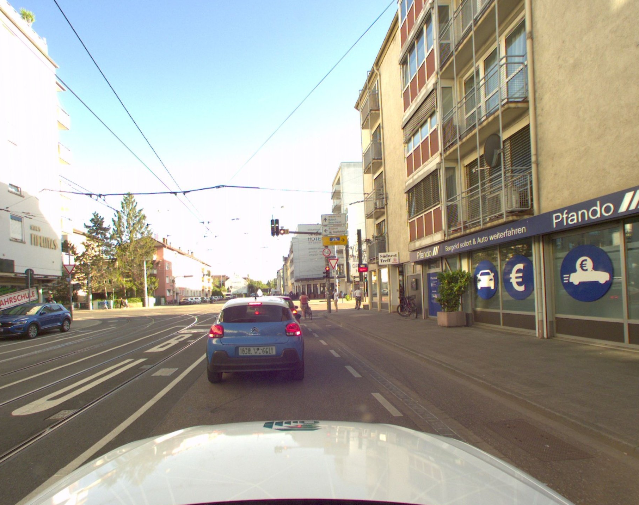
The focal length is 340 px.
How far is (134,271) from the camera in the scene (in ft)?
188

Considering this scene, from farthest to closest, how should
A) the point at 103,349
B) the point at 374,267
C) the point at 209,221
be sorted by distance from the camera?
the point at 374,267, the point at 209,221, the point at 103,349

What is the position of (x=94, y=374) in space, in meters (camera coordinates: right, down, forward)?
(-4.48, 2.38, 6.18)

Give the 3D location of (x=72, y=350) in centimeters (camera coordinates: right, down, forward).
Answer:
(-761, 295, 954)

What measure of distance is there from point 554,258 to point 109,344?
1306 cm

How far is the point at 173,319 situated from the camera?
21881mm

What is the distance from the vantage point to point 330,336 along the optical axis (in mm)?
11907

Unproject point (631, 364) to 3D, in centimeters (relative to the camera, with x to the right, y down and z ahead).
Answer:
(486, 177, 572)

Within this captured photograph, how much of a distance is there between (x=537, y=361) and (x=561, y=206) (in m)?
3.92

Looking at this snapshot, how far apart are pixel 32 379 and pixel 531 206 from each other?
38.5 feet

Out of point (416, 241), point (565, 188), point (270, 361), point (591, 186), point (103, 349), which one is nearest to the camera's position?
point (270, 361)

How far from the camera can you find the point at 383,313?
18.8 meters

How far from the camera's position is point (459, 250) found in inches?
454

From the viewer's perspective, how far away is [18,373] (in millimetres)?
6531

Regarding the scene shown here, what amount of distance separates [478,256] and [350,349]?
576cm

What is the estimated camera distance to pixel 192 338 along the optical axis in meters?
11.3

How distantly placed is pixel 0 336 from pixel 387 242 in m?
18.8

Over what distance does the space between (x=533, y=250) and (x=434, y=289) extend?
5765 mm

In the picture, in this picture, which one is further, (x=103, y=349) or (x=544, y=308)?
(x=103, y=349)

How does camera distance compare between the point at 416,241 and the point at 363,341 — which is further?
the point at 416,241

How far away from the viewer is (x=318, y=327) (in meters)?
15.1

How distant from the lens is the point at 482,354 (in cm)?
705

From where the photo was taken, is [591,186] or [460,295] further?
[460,295]
